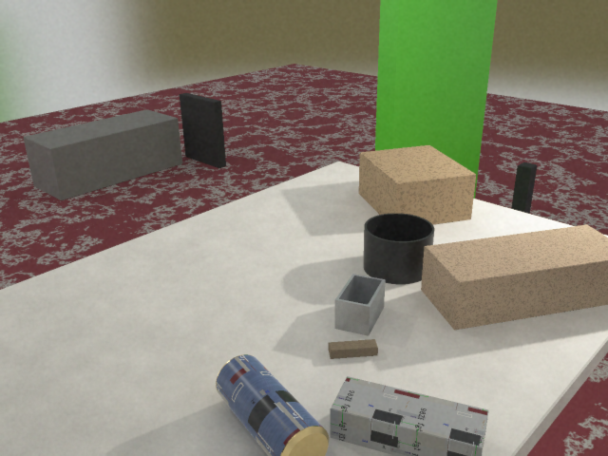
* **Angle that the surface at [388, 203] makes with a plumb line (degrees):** 0
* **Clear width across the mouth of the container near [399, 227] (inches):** 4
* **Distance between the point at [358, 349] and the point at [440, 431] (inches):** 7
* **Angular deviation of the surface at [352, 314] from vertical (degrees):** 0
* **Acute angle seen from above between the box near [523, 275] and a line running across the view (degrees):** 14
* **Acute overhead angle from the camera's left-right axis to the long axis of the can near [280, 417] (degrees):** 56
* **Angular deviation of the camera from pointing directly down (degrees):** 65
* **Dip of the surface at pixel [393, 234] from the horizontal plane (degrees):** 90
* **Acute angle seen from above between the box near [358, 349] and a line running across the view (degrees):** 5
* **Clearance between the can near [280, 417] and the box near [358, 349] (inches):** 4
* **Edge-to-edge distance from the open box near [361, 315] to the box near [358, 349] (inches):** 1
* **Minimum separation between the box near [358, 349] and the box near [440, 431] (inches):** 3
